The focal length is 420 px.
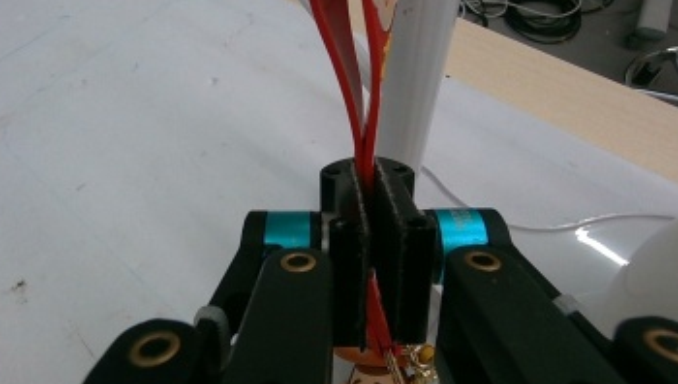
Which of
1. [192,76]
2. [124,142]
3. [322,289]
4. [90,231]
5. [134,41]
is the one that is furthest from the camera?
[134,41]

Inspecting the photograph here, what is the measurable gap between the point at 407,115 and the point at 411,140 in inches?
0.52

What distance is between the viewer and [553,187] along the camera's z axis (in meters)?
0.219

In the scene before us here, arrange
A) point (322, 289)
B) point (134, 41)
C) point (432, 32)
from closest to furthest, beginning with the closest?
point (322, 289)
point (432, 32)
point (134, 41)

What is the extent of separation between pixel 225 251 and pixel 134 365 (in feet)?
0.511

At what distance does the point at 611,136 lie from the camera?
0.819 ft

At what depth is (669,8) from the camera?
1.178 metres

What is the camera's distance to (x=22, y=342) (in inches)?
7.22

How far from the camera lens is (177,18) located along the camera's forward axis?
30.2 cm

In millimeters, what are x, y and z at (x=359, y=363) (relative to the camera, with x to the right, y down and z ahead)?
(7, 60, 151)

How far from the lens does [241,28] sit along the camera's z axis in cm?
29.4

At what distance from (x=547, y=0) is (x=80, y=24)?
135.7 centimetres

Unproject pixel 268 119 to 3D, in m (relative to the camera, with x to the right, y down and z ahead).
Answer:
(-0.042, -0.043, 0.248)

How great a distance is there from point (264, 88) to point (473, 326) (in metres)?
0.227

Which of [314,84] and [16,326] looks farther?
[314,84]

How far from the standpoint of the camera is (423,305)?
8.3cm

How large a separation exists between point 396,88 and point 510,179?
12.7cm

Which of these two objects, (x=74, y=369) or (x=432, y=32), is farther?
(x=74, y=369)

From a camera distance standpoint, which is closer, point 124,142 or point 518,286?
point 518,286

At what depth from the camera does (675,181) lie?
232 millimetres

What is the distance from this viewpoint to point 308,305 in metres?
0.061

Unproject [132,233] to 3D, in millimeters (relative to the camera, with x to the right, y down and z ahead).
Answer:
(-106, 21, 211)

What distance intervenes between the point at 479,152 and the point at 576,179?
0.162 feet
